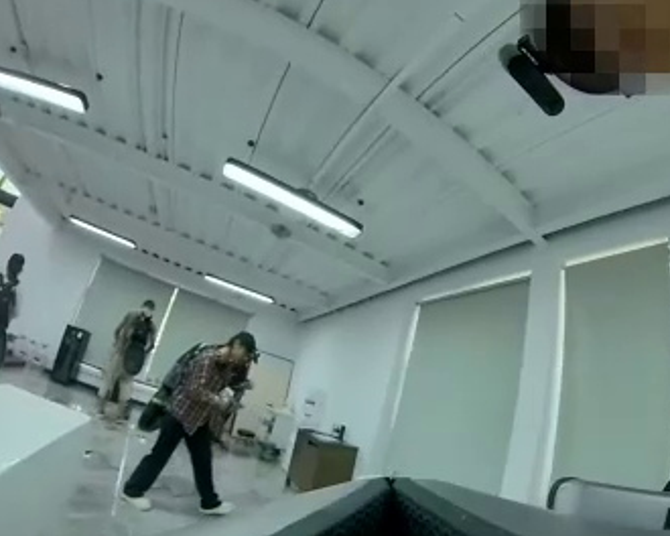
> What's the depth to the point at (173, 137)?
2.73 m
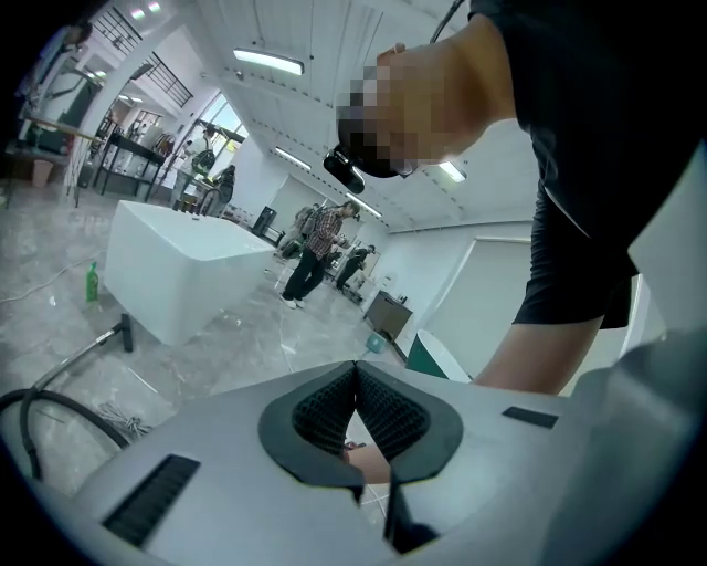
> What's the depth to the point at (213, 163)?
4.38 m
